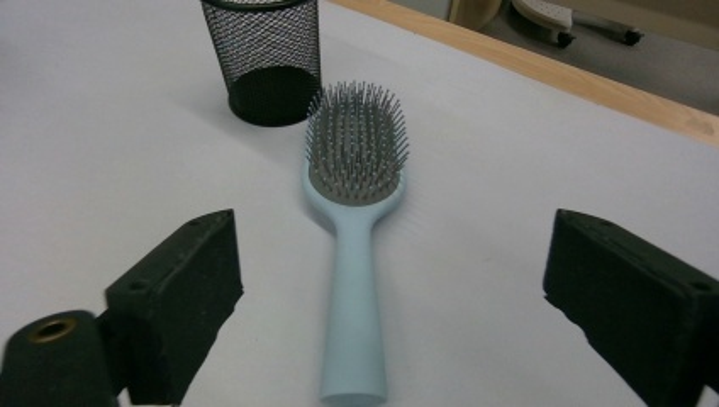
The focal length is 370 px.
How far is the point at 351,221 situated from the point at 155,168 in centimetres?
15.4

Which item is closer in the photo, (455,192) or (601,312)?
(601,312)

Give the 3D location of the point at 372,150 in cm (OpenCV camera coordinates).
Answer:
(0.9, -3.5, 24.6)

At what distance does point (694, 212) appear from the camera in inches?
10.42

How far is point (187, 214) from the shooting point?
0.797ft

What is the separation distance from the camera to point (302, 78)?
286 mm

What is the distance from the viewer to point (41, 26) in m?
0.383

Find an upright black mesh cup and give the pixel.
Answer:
(265, 58)

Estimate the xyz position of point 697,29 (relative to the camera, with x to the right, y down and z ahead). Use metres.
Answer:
(0.968, -0.495, 1.050)

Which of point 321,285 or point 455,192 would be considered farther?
point 455,192

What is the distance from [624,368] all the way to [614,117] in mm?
333

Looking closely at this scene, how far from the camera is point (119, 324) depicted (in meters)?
0.061

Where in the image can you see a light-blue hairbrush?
[351, 255]

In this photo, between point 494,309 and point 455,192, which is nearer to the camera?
point 494,309

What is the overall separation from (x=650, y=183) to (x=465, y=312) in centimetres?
19.4

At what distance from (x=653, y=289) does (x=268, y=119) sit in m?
0.277

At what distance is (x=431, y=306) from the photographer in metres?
0.212

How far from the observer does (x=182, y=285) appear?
0.225 feet

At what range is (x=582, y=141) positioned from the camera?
30.9 cm
